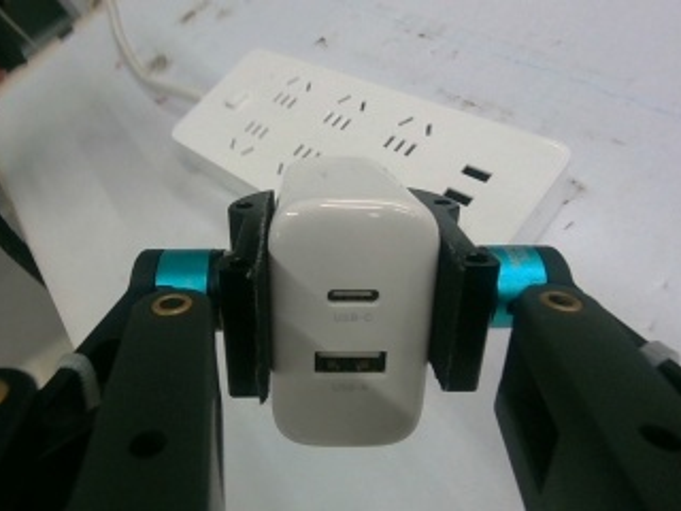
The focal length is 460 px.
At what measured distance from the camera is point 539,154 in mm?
201

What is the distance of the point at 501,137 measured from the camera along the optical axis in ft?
0.693

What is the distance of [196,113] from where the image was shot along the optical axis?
0.290 meters

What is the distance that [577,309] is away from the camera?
75 millimetres

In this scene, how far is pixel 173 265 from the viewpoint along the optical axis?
0.085 metres

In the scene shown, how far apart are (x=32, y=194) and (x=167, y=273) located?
1.145ft

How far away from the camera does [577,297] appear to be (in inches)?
3.10

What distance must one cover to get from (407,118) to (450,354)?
0.171 m

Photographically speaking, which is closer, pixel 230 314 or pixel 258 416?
pixel 230 314

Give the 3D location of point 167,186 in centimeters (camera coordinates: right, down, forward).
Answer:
(-11.9, -4.8, 30.9)

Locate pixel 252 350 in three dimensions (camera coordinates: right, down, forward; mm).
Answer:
(-16, 17, 82)

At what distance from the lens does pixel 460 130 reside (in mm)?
220

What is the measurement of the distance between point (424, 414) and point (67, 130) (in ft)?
1.247

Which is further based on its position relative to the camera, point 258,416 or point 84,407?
point 258,416

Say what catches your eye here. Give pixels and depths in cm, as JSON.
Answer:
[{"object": "charger", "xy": [352, 309], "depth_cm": 8.8}]

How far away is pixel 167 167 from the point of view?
1.049 ft

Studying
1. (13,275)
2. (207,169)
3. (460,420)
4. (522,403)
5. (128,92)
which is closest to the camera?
(522,403)

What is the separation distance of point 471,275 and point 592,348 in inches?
0.82
